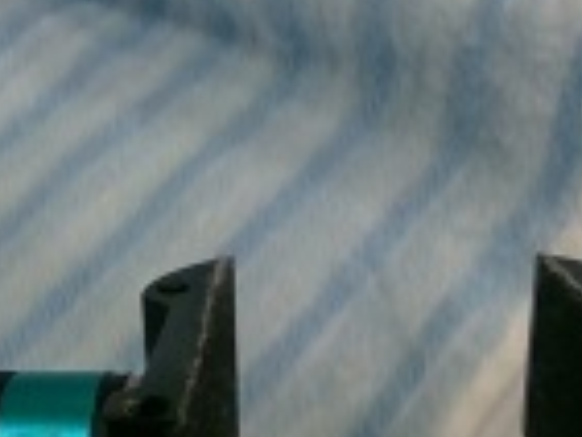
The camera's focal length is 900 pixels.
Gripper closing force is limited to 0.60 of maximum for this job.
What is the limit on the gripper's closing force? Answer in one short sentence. The closing force is limited to 0.60 of maximum.
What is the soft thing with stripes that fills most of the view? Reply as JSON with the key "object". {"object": "cloth"}
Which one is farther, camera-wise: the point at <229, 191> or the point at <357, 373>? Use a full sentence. Depth comparison of the point at <229, 191> and the point at <357, 373>: the farther is the point at <229, 191>.
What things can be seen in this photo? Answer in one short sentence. A striped blue and white cloth, two dark gripper fingers and a shiny teal cylindrical part are in view.
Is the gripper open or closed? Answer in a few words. It is open.
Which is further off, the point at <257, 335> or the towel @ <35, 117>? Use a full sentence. Ranking the point at <257, 335> and the towel @ <35, 117> by depth, the farther comes out as the towel @ <35, 117>.
